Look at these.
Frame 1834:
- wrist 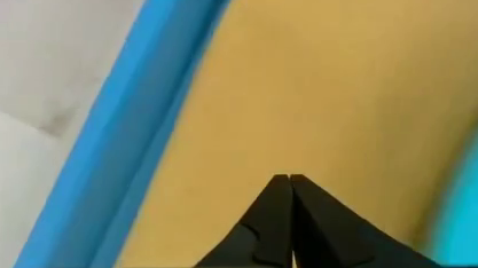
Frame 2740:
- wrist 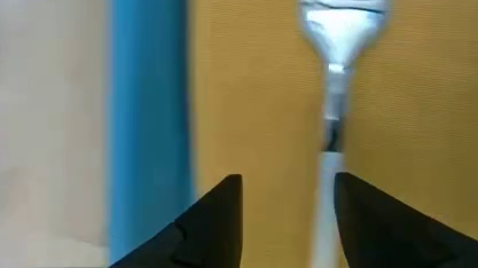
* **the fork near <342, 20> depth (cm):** 11.1
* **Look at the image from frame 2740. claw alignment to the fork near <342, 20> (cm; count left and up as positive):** (-1.7, 4.6)
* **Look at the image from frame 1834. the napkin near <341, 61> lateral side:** right
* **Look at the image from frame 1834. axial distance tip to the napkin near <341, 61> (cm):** 5.3
